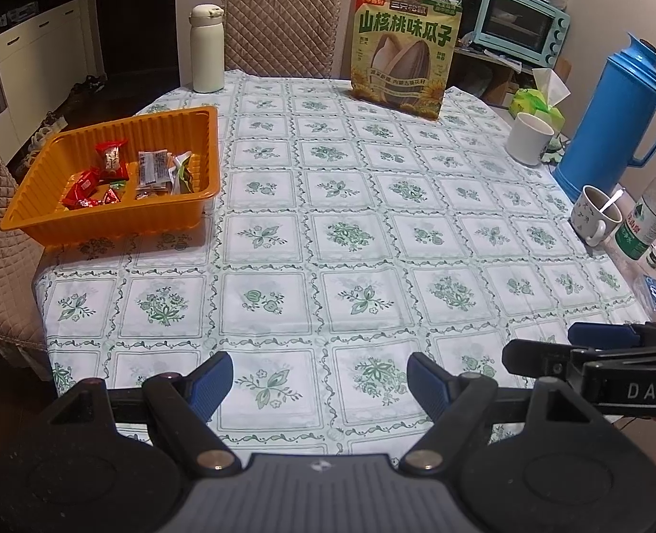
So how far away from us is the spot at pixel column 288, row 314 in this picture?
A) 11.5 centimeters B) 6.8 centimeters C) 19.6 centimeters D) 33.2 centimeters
D)
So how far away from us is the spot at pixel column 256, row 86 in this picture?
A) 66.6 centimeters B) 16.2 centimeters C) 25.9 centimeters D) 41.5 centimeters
A)
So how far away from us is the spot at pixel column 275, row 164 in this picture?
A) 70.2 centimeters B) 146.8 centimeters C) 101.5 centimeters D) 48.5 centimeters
D)
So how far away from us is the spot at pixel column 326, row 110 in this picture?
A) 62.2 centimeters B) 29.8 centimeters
A)
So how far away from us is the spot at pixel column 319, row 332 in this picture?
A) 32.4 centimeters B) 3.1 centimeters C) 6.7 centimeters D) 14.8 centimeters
A)
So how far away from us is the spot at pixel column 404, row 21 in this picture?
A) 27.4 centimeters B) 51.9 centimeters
B)
